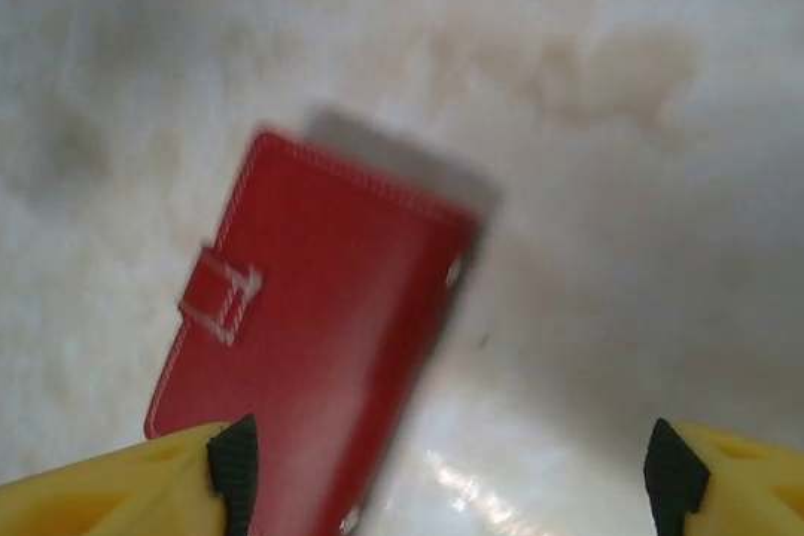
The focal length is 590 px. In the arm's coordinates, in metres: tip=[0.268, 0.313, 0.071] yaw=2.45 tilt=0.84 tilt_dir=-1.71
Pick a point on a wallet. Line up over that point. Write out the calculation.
Wallet: at (322, 344)
Where the gripper would land: (559, 424)
Offset right in the picture ≈ -0.056 m
Offset up in the picture ≈ 0.020 m
Picture right, in the arm's axes = (cos(yaw), sin(yaw)) = (cos(2.45), sin(2.45)) = (-0.770, 0.638)
Picture up, in the arm's axes = (-sin(yaw), cos(yaw)) = (-0.638, -0.770)
Move = offset right * picture right + offset up * picture up = -0.056 * (-0.770, 0.638) + 0.020 * (-0.638, -0.770) = (0.030, -0.051) m
Goal = tip + move = (0.268, 0.313) + (0.030, -0.051) = (0.298, 0.262) m
Distance to move = sqrt(0.030^2 + (-0.051)^2) = 0.059 m
Lined up before moving (within 0.02 m)? 0.059 >= 0.02, so no
